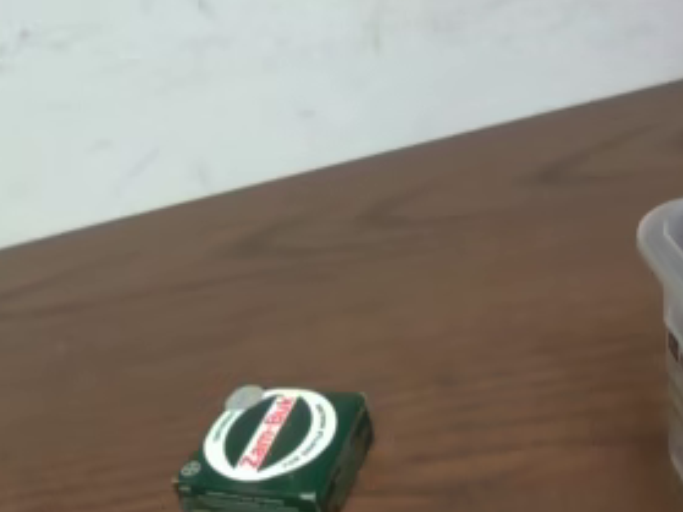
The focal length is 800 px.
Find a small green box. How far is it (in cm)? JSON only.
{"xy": [268, 476], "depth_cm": 31.0}
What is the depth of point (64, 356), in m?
0.473
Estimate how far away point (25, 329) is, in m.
0.513
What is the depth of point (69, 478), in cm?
37.9
